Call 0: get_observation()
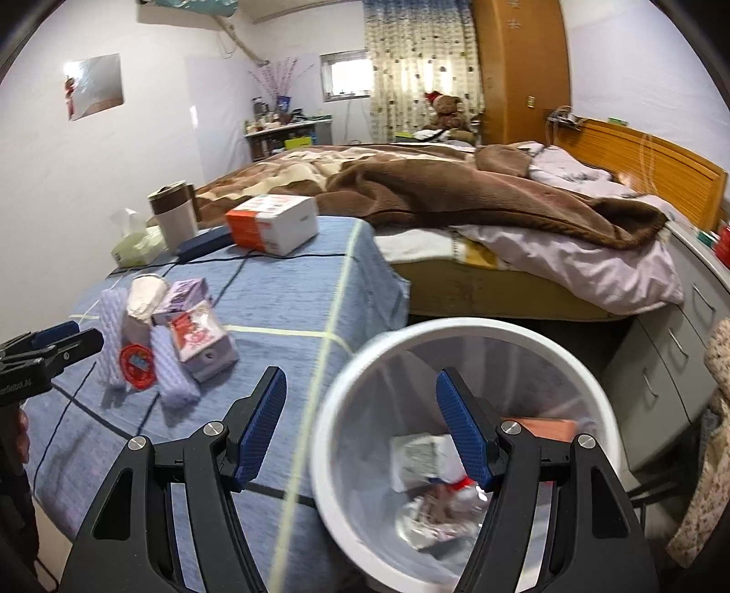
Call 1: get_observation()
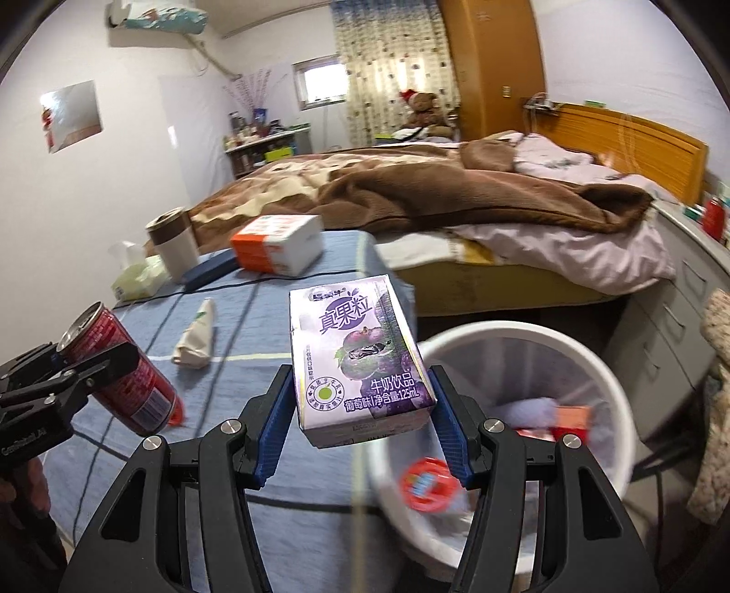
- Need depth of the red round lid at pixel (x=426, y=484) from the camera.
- Maybe 18.5 centimetres.
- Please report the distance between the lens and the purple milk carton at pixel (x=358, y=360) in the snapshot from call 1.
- The purple milk carton at pixel (x=358, y=360) in the snapshot from call 1 sits about 10.7 centimetres away.
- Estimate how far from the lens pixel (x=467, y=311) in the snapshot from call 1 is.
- It's 67.7 centimetres away.
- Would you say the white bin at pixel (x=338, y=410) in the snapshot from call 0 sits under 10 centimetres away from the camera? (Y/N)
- N.
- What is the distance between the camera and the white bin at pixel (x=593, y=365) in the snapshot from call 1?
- Maybe 19.8 centimetres.
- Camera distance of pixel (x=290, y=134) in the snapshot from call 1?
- 209.5 centimetres from the camera.
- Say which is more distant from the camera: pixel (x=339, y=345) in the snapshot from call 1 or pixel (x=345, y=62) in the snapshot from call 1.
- Pixel (x=345, y=62) in the snapshot from call 1 is more distant.
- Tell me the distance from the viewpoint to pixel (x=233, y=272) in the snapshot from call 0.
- Maybe 38.3 centimetres.
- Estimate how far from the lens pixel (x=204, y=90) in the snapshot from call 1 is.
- About 165.4 centimetres from the camera.
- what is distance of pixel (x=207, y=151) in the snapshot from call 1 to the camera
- Approximately 187.8 centimetres.
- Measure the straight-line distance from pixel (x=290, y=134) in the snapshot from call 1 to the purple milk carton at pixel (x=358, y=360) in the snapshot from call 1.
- Looks like 256.0 centimetres.
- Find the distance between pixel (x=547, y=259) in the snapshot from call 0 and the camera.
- Maybe 50.9 centimetres.
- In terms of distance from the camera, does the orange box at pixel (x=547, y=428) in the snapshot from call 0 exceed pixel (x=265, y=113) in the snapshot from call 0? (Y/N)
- N.
